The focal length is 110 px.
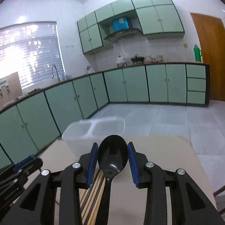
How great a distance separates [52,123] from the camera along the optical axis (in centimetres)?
130.2

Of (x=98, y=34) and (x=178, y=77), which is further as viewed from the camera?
(x=98, y=34)

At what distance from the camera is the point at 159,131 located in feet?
3.789

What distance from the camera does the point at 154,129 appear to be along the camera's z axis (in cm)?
121.3

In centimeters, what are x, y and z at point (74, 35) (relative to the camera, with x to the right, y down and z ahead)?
(-92.6, -194.1, 201.2)

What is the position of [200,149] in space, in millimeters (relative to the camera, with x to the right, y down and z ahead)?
(848, 341, 706)

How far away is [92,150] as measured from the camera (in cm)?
10.5

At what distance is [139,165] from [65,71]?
7.710ft

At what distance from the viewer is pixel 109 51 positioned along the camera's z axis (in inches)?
96.05

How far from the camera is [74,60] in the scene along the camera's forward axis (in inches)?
84.76

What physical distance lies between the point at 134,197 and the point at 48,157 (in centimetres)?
34.4

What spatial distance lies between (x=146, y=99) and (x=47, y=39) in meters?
2.396

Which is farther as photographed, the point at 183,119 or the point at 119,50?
the point at 119,50

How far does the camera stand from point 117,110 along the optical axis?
200.5cm

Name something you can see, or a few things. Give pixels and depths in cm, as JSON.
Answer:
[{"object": "black plastic spoon", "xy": [112, 154], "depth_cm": 11.2}]

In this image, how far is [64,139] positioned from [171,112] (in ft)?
5.378

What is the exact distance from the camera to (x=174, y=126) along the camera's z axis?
1.164 meters

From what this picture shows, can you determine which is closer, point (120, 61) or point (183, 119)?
point (183, 119)
